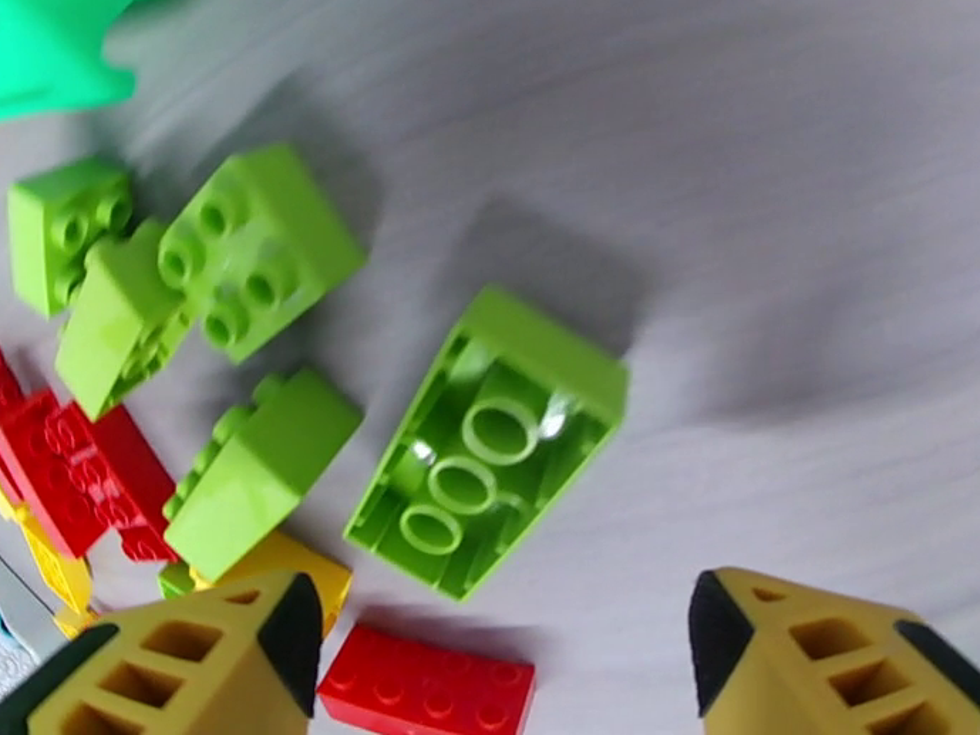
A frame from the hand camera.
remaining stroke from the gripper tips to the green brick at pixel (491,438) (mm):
24
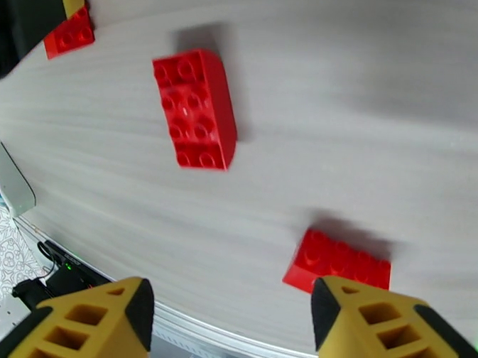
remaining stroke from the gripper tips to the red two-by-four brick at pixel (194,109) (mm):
79
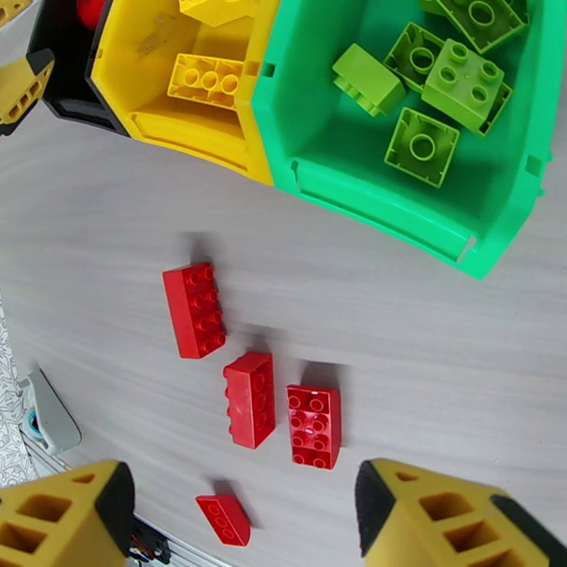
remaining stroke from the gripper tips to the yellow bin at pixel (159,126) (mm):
194
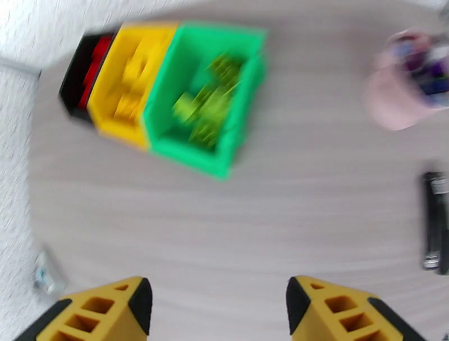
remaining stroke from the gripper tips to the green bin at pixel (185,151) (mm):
218
